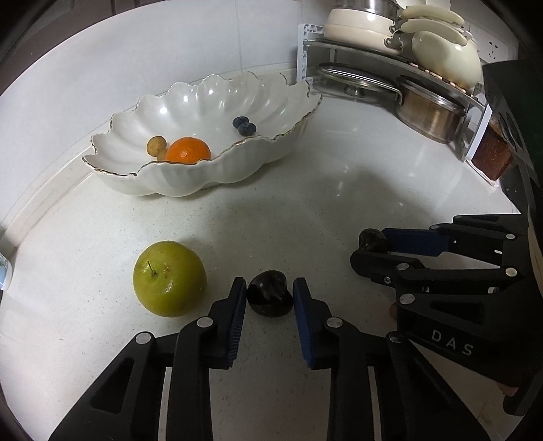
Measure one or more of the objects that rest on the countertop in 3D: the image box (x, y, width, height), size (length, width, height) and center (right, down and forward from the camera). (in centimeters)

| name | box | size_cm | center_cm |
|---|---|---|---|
| green apple | [133, 241, 74, 76] | [4.1, 4.1, 4.4] | [-6.0, 4.2, 11.7] |

